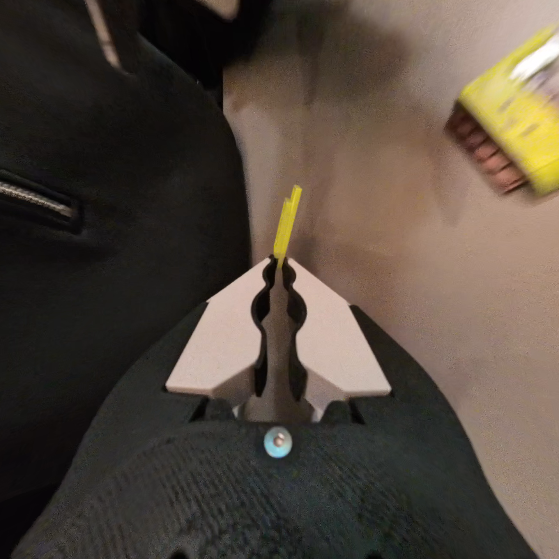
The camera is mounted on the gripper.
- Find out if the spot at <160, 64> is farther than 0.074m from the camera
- Yes.
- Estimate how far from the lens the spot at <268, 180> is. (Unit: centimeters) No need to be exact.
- Approximately 20cm.
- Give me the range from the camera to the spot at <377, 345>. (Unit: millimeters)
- Approximately 77mm.
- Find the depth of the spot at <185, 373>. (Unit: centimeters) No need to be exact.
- Approximately 7cm.
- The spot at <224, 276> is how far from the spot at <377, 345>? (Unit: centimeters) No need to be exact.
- Approximately 13cm.
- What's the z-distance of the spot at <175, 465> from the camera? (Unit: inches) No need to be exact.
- Approximately 2in.
